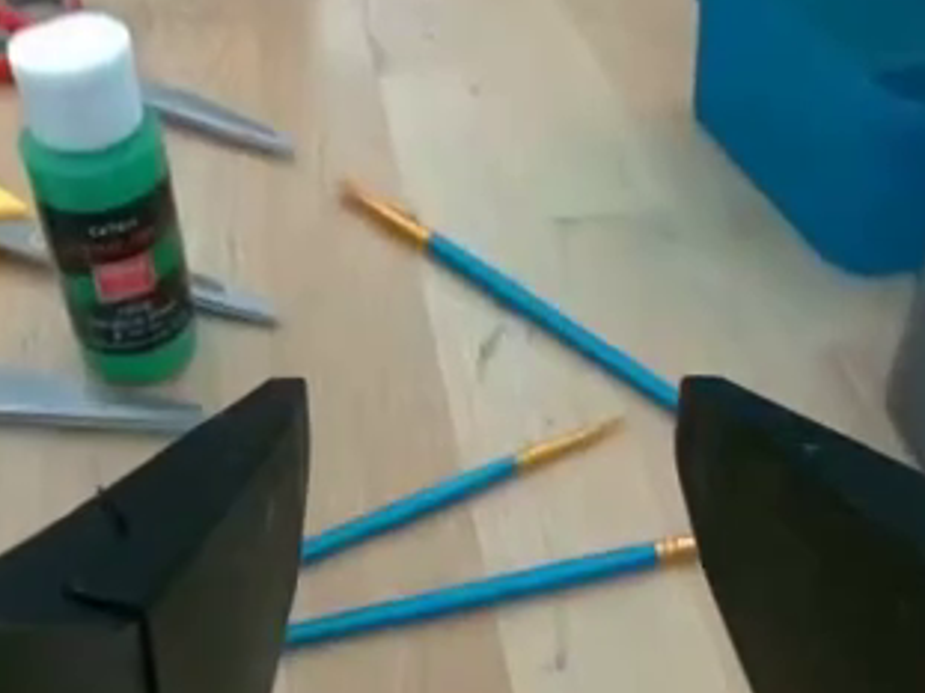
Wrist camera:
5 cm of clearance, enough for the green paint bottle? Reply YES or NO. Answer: YES
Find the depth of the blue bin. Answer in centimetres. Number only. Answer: 37.5
